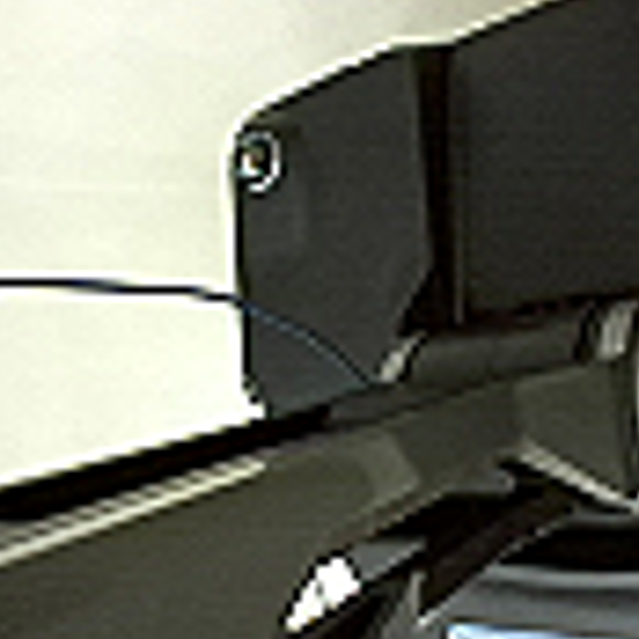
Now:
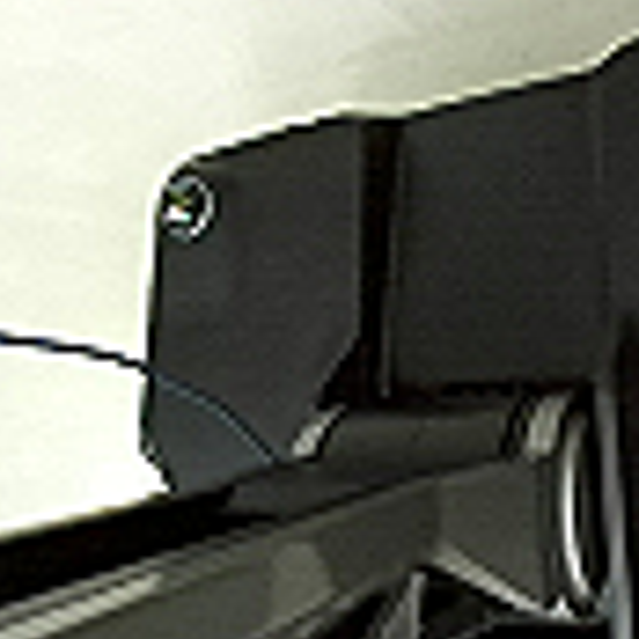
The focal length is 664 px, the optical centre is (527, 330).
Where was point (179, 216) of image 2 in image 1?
[251, 171]
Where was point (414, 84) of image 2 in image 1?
[460, 9]
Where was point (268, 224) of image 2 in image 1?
[334, 166]
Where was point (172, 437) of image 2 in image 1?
[271, 376]
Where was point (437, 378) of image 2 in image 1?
[509, 299]
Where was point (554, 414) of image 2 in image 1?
[627, 316]
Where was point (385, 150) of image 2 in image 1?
[437, 79]
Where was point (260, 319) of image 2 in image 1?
[337, 259]
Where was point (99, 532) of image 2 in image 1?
[222, 441]
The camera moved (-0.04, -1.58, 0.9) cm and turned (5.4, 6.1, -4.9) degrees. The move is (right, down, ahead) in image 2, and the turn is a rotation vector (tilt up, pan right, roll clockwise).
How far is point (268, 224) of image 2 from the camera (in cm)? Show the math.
Match in image 1: (334, 166)
Lens distortion: small
With the camera's turn undone = (334, 166) rotated by (-5.4, -6.1, 4.9) degrees = (272, 207)
Shift in y = 207 − 224 = -17 px
Pixels from centre = 207 − 330 = -123 px
Depth = (focal length × move down − pixels from centre × move ahead) / shift = (664 × (-1.58) − (-123) × 0.9) / (-17) = (-1049.12 − (-110.7)) / (-17) = -938.42 / (-17) = 55.2 cm
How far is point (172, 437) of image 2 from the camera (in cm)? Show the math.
Match in image 1: (271, 376)
Lens distortion: small
With the camera's turn undone = (271, 376) rotated by (-5.4, -6.1, 4.9) degrees = (177, 417)
Shift in y = 417 − 437 = -20 px
Pixels from centre = 417 − 330 = 87 px
Depth = (focal length × move down − pixels from centre × move ahead) / shift = (664 × (-1.58) − 87 × 0.9) / (-20) = (-1049.12 − 78.3) / (-20) = -1127.42 / (-20) = 56.4 cm
